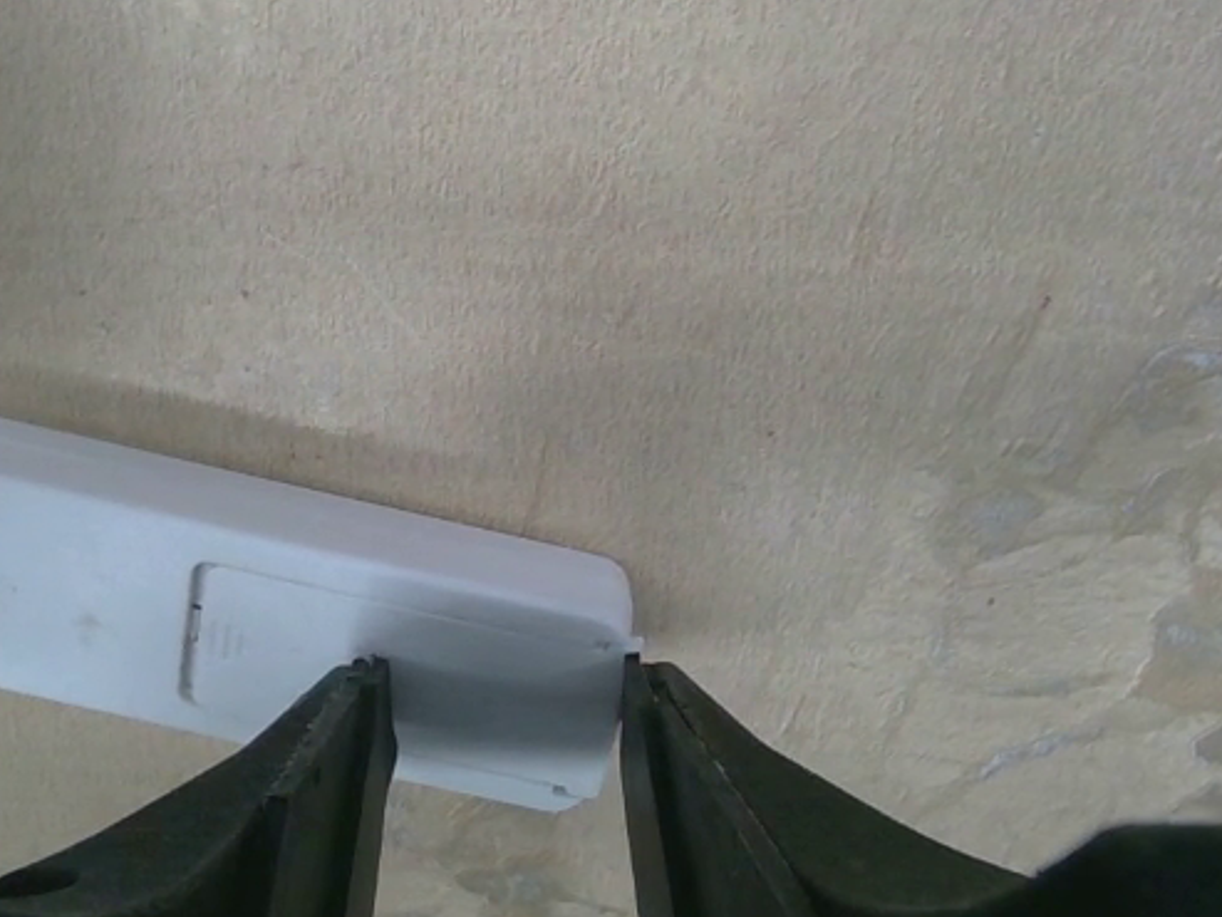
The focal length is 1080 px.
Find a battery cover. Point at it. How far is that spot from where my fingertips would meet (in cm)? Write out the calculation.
Where the fingertips would meet: at (504, 679), depth ≈ 14.8 cm
Battery cover: at (318, 633), depth ≈ 15.1 cm
Forward = object depth - fingertip depth = 15.1 - 14.8 = 0.3 cm
Right of the fingertips ≈ -2.6 cm
Down from the fingertips ≈ -0.6 cm
Distance = √(forward² + right² + down²) = √(0.3² + (-2.6)² + (-0.6)²) = 2.7 cm
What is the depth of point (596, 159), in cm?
14.4
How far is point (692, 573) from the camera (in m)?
0.167
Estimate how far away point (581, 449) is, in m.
0.160
